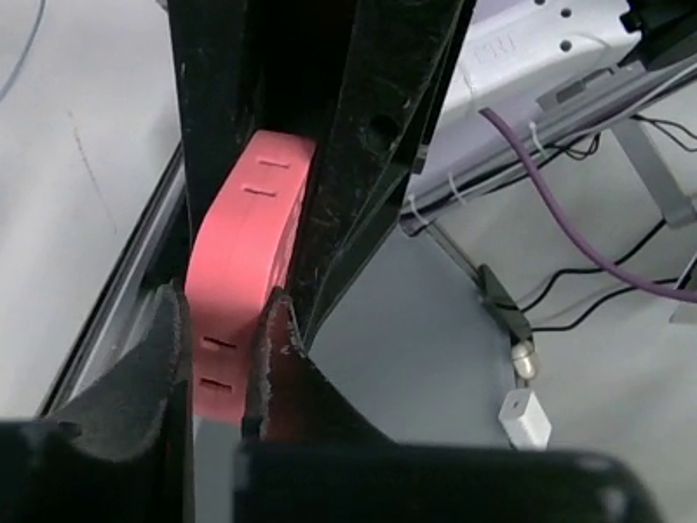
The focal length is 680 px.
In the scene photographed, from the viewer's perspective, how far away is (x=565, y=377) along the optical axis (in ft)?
3.842

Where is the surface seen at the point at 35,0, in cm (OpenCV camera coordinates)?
(-23.9, -20.0, 48.7)

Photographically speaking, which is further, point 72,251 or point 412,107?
point 72,251

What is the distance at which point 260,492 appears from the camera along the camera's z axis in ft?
0.106

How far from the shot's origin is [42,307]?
1.260 ft

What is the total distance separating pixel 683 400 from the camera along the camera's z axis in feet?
3.797

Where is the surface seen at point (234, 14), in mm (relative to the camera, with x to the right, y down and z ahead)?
(-24, -53, 141)

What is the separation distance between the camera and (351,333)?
65.3cm

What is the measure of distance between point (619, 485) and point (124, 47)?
1.932ft

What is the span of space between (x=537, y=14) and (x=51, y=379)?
0.372m

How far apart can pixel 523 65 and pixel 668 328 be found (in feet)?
2.568

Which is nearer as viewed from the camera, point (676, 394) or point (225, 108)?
point (225, 108)

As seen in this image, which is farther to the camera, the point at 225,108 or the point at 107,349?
the point at 107,349

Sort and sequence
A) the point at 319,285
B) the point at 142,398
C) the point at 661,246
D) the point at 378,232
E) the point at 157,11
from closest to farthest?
the point at 142,398, the point at 319,285, the point at 378,232, the point at 157,11, the point at 661,246

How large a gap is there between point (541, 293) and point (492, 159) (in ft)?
1.173

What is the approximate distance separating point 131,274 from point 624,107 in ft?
1.711

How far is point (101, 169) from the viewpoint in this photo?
0.471 m

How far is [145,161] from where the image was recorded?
0.515 metres

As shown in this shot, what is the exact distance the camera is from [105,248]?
444 mm

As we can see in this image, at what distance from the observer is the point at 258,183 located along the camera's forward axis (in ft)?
0.480

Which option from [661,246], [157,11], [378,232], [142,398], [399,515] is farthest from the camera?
[661,246]

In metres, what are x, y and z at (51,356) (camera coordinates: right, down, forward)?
(-0.170, 0.055, 0.376)

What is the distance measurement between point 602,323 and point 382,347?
0.545m
